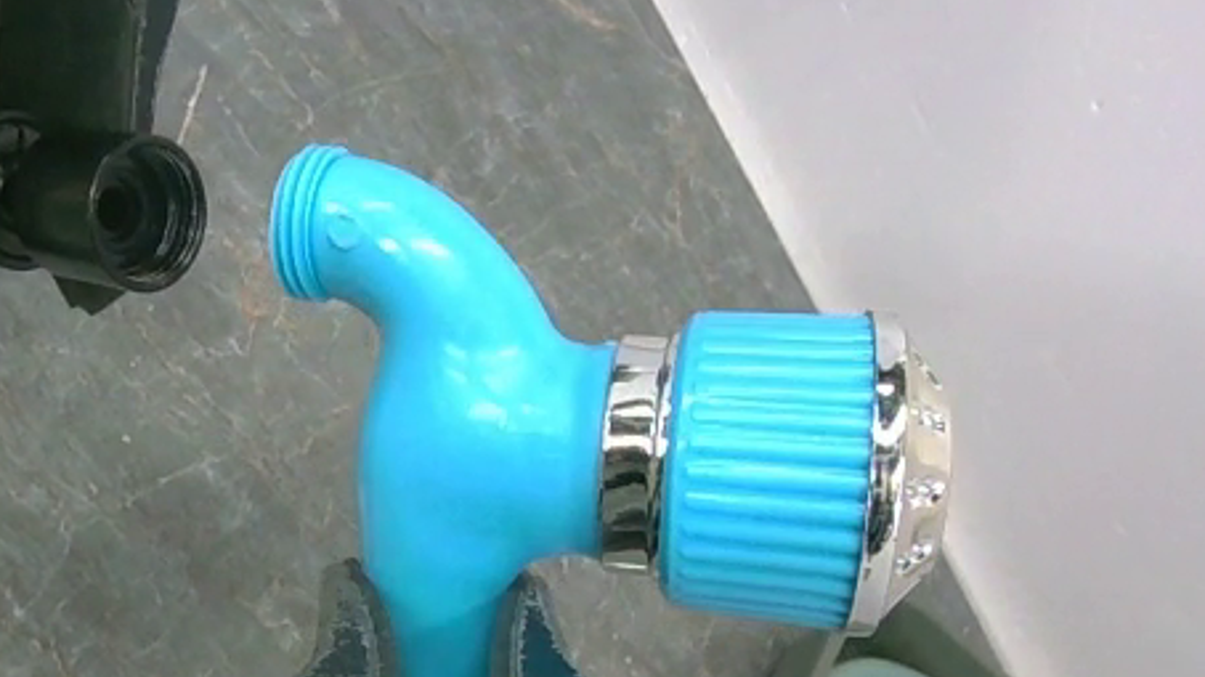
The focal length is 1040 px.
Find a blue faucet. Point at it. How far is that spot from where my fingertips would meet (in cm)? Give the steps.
Where the fingertips would meet: at (457, 604), depth ≈ 14.9 cm
Blue faucet: at (755, 457), depth ≈ 11.0 cm
Forward = object depth − fingertip depth = 11.0 − 14.9 = -3.9 cm
Right of the fingertips ≈ 3.2 cm
Down from the fingertips ≈ -2.1 cm
Distance = √(forward² + right² + down²) = √((-3.9)² + 3.2² + (-2.1)²) = 5.5 cm
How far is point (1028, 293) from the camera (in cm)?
63.3
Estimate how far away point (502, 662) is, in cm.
11.1
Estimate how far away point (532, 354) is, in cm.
12.5
